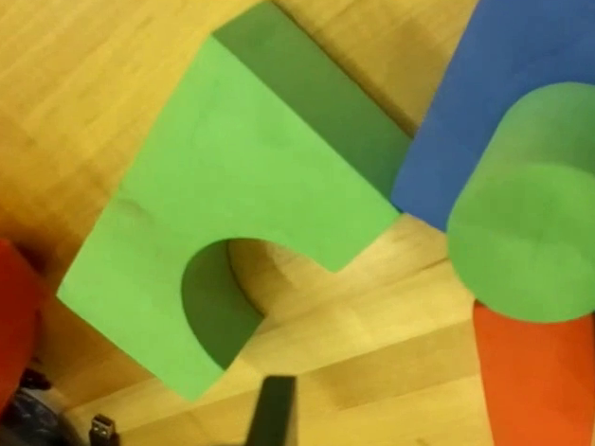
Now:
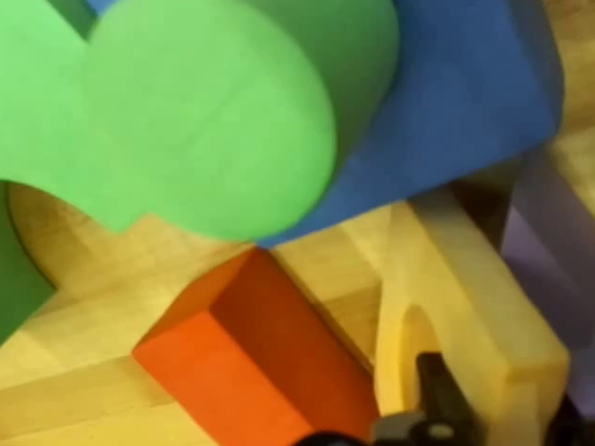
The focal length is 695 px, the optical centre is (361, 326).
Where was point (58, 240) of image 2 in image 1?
[265, 277]
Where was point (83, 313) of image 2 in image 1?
[284, 335]
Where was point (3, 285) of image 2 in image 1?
[227, 317]
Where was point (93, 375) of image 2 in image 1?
hidden
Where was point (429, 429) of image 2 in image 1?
on the gripper
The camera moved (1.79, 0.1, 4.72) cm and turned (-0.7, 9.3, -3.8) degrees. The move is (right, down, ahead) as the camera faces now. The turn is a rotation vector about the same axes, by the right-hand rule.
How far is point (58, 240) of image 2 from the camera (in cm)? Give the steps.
Match in image 1: (265, 277)
Lens distortion: small
Corrected for the turn = (265, 277) rotated by (0.7, -9.3, 3.8) degrees = (150, 256)
Disparity in x = 150 - 58 = 92 px
Pixels from centre = 150 - 361 = -211 px
Depth = (focal length · move right - pixels from centre · move ahead) / disparity = (695 · 1.79 - (-211) · 4.72) / 92 = (1244.05 - (-995.92)) / 92 = 2239.97 / 92 = 24.3 cm
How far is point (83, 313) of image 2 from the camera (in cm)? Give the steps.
Match in image 1: (284, 335)
Lens distortion: small
Corrected for the turn = (284, 335) rotated by (0.7, -9.3, 3.8) degrees = (167, 318)
Disparity in x = 167 - 83 = 84 px
Pixels from centre = 167 - 361 = -194 px
Depth = (focal length · move right - pixels from centre · move ahead) / disparity = (695 · 1.79 - (-194) · 4.72) / 84 = (1244.05 - (-915.68)) / 84 = 2159.73 / 84 = 25.7 cm
